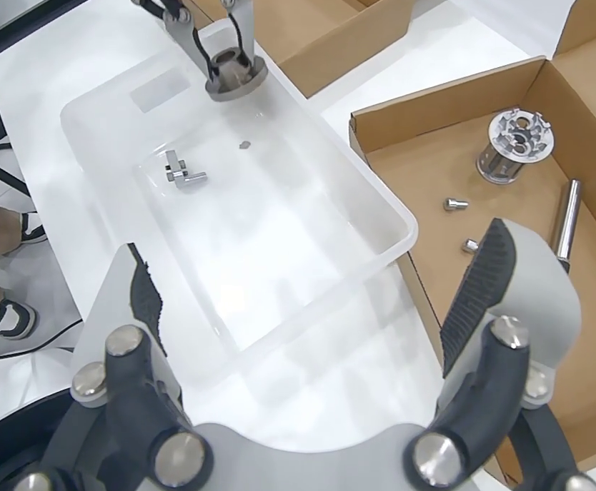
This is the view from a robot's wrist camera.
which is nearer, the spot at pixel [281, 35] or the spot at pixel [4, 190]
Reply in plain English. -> The closer one is the spot at pixel [281, 35].
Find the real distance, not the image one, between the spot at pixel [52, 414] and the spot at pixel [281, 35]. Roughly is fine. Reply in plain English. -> It's about 73 cm.
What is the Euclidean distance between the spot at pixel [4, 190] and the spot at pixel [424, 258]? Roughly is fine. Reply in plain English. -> My estimate is 141 cm.
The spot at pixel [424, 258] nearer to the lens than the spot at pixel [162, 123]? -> Yep.
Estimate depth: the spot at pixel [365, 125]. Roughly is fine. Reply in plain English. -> It's roughly 33 cm from the lens.
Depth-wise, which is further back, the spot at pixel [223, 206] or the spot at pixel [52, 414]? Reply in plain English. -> The spot at pixel [52, 414] sits farther back.
